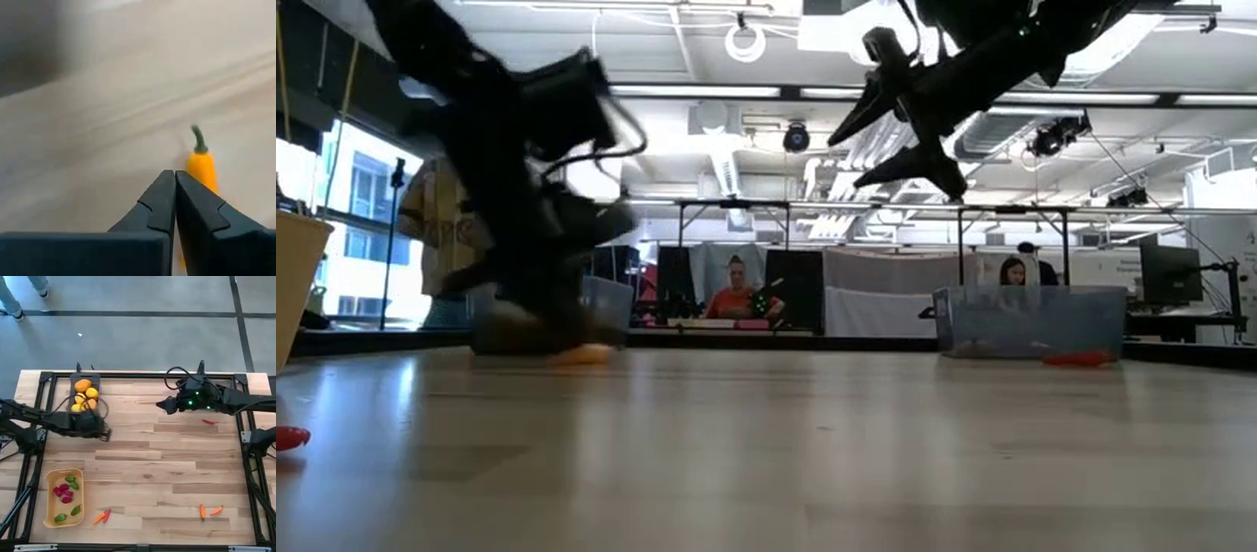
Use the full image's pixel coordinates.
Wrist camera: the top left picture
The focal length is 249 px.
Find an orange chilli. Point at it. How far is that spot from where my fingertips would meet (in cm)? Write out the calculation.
Where the fingertips would meet: at (177, 183), depth ≈ 11.0 cm
Orange chilli: at (202, 163), depth ≈ 12.5 cm
Ahead = object depth − fingertip depth = 12.5 − 11.0 = 1.5 cm
Right of the fingertips ≈ 1.4 cm
Down from the fingertips ≈ -0.8 cm
Total distance = √(ahead² + right² + down²) = √(1.5² + 1.4² + (-0.8)²) = 2.2 cm
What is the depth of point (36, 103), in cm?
11.3
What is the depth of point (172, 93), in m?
0.127
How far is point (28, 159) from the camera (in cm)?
11.0
